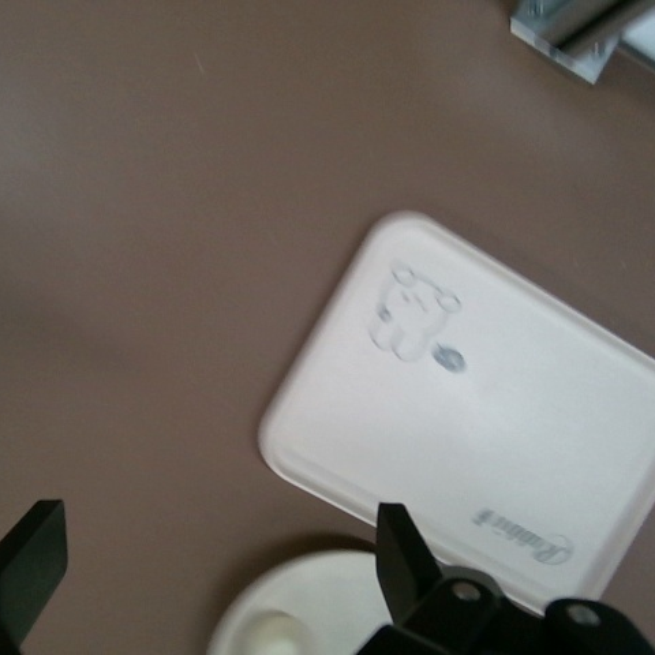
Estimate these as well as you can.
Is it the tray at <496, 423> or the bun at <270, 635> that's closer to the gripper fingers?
the bun
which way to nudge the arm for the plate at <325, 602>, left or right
right
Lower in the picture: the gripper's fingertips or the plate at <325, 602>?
the plate at <325, 602>
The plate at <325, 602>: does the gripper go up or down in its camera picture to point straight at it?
down
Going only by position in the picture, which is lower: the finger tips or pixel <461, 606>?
pixel <461, 606>
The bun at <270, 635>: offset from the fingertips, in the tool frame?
0.9 in to the right; 7.0 in down; 8.1 in forward
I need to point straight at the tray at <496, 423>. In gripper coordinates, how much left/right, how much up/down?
7.9 in to the right; 1.2 in down
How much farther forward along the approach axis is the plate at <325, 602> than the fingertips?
9.0 in
